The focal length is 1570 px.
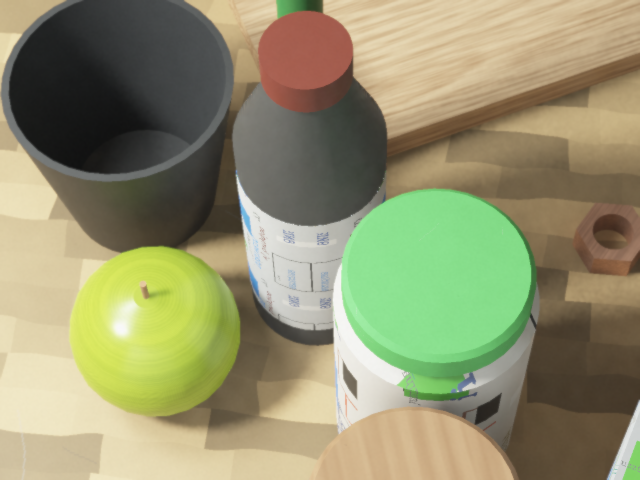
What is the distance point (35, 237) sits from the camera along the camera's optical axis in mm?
654

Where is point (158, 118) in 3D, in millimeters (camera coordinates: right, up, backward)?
(-68, 51, -666)

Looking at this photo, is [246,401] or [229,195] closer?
[246,401]

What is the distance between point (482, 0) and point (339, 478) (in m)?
0.28

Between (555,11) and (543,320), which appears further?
(555,11)

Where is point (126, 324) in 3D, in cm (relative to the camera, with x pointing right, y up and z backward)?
(-7.0, -3.1, -56.9)

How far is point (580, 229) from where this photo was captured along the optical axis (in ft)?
2.08

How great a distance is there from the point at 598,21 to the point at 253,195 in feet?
0.71

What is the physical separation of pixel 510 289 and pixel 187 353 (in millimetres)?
136

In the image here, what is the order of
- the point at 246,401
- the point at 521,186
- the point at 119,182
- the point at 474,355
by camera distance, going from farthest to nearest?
the point at 521,186 → the point at 246,401 → the point at 119,182 → the point at 474,355

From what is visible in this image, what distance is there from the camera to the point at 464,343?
485 millimetres

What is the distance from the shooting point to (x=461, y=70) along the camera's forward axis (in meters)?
0.67

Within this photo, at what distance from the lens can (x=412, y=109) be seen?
66.3cm

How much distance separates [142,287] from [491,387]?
0.14 m

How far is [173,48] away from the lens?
62.8cm

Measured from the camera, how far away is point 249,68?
692 mm

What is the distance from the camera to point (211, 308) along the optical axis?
0.58m
